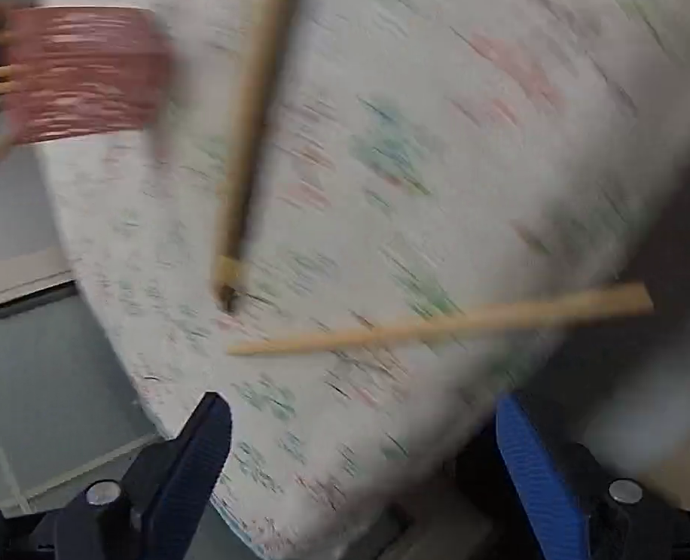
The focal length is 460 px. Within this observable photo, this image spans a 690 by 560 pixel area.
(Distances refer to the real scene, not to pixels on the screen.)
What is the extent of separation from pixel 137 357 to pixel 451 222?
416 mm

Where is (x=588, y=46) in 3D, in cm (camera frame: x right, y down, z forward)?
(8.1, -8.0, 12.6)

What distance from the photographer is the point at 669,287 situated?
0.350 m

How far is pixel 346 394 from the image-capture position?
0.247 m

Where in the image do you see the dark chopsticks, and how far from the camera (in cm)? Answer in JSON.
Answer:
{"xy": [266, 101], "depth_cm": 23.5}

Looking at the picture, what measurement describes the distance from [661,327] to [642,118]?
328mm

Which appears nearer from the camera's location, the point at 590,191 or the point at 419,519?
the point at 590,191

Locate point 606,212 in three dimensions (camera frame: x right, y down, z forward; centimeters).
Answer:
(8.8, -2.3, 13.9)

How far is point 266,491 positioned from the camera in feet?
1.112

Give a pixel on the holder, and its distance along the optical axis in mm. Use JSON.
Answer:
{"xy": [86, 71], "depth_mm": 222}

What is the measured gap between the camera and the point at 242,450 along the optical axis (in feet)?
1.142

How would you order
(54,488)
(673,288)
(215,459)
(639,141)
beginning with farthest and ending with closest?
(54,488)
(673,288)
(639,141)
(215,459)

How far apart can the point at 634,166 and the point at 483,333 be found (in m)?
0.088

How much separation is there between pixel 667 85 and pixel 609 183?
0.040 metres

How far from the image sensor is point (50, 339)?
522 millimetres

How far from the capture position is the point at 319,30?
204 mm

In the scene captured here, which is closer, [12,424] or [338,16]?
[338,16]

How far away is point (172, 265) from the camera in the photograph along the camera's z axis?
1.173 ft

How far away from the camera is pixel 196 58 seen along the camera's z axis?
27.9 centimetres
